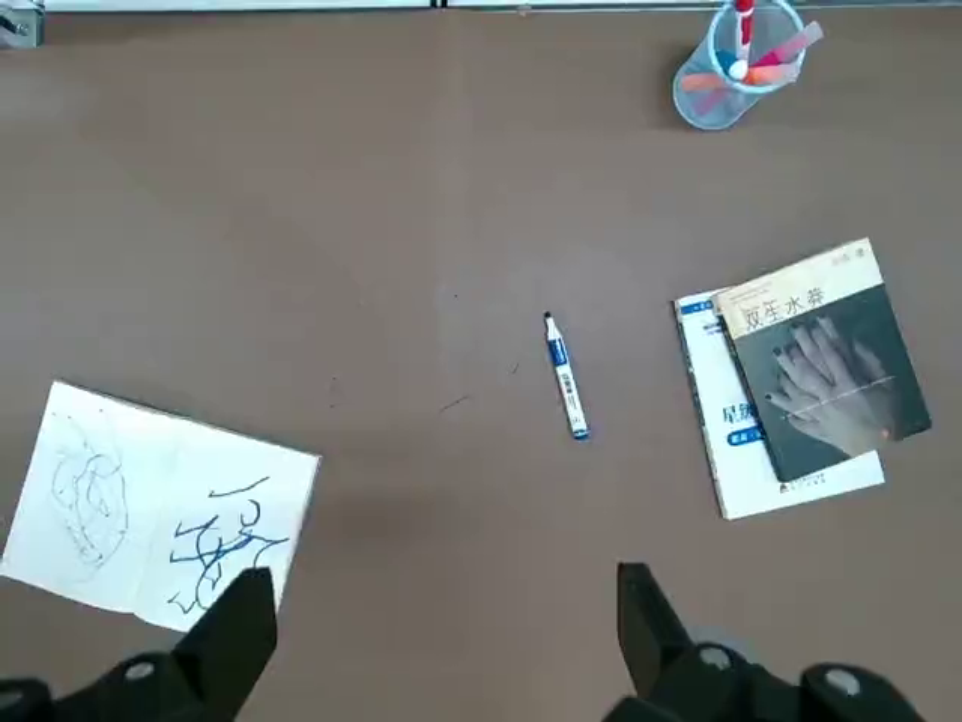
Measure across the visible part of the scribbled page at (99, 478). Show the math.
Actual span ~ 21.1 cm
Opposite edges: (66, 596), (122, 402)
Span in the image = sqrt((122 - 66)**2 + (596 - 402)**2) = 202 px
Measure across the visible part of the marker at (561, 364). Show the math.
Actual span ~ 13.7 cm
Opposite edges: (548, 313), (582, 439)
Span in the image = sqrt((582 - 548)**2 + (439 - 313)**2) = 131 px
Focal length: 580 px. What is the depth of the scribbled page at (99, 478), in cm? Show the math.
Depth = focal length * actual span / span in the image = 580 * 21.1 / 202 = 60.6 cm
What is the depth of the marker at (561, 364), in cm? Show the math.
Depth = focal length * actual span / span in the image = 580 * 13.7 / 131 = 60.7 cm
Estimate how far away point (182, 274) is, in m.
0.609
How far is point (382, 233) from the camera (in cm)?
61.2
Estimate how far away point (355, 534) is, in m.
0.611
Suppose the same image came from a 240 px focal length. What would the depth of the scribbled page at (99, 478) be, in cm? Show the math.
Depth = focal length * actual span / span in the image = 240 * 21.1 / 202 = 25.1 cm
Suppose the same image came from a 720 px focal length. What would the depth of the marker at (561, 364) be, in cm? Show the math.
Depth = focal length * actual span / span in the image = 720 * 13.7 / 131 = 75.3 cm
